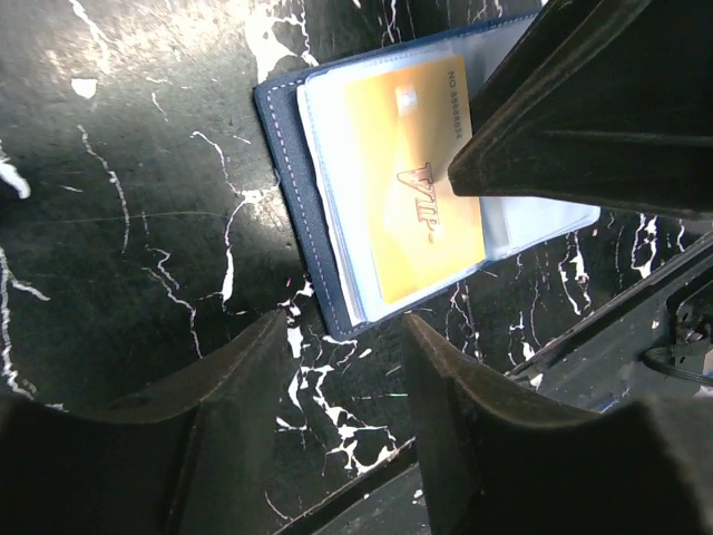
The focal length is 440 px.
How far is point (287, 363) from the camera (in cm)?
18.0
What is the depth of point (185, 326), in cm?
15.7
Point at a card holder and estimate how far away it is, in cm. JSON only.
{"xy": [275, 95], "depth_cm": 14.1}
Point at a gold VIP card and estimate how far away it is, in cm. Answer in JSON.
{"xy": [409, 114], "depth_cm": 15.8}
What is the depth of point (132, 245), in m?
0.141
